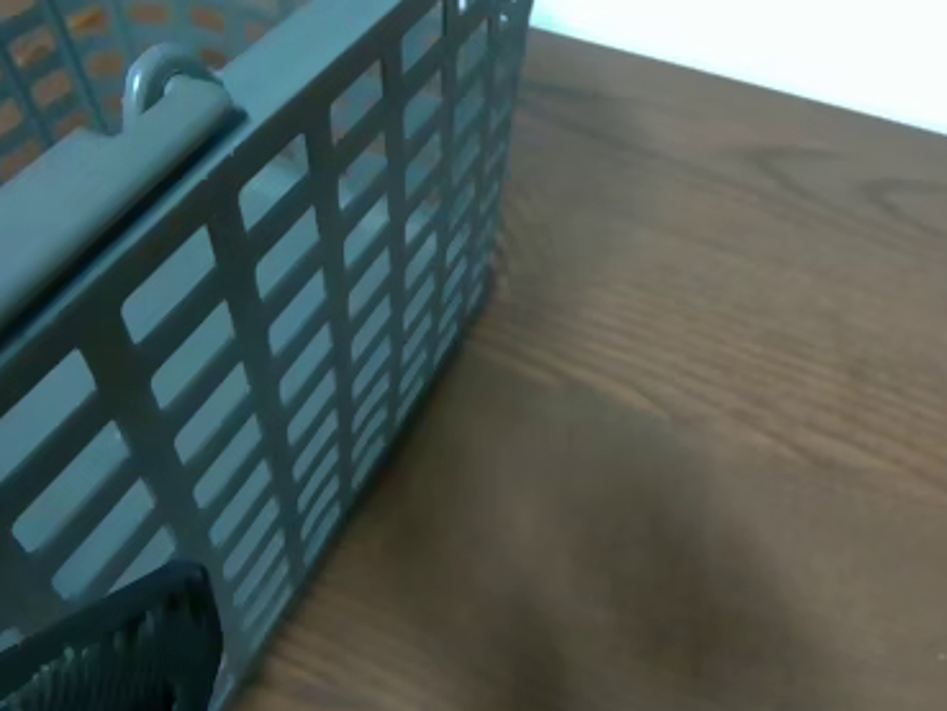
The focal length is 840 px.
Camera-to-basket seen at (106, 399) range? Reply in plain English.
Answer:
In this image, the depth of the basket is roughly 6.2 inches.
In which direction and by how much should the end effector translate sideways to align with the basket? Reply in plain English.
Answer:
Seen from the wrist camera, the basket is offset from the fingertips by 3.7 inches left.
